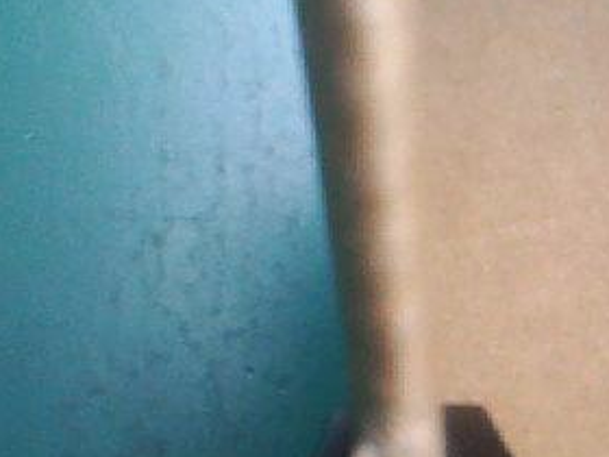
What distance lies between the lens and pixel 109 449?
310 mm

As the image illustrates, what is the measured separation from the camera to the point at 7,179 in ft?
1.061

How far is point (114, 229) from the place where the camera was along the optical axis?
1.057ft

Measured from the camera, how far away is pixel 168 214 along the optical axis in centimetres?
32.4

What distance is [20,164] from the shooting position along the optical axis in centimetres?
32.5

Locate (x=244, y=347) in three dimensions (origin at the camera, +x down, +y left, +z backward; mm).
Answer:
(35, 17, -317)

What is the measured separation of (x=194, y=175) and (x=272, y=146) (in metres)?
0.025

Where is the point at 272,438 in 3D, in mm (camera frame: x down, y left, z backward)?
(60, 9, -313)

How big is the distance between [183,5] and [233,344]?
0.107 m

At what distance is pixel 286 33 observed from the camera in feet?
1.107

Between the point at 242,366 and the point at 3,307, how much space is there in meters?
0.069

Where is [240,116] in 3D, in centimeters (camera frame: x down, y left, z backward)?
(-3.4, 1.9, -33.1)

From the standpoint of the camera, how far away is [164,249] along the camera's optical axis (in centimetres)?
32.2

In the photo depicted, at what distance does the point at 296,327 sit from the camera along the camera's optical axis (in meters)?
0.319

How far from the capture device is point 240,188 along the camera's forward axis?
327 mm

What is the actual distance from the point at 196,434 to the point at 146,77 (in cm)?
10.8
